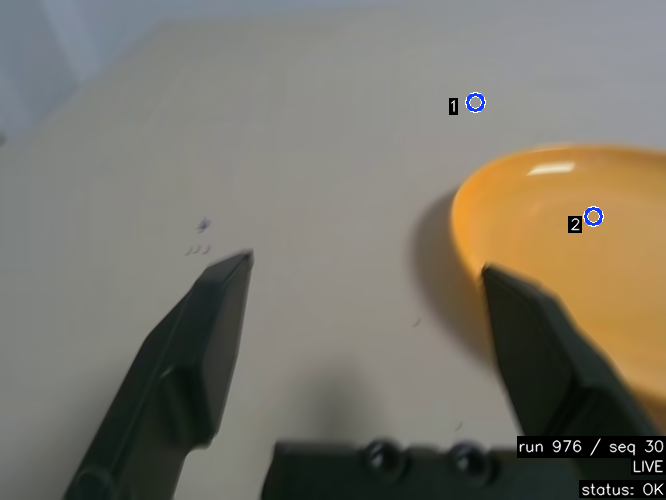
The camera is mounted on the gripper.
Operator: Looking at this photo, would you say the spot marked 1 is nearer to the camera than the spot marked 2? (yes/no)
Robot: No.
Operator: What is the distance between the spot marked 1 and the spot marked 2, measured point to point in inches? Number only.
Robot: 7.0
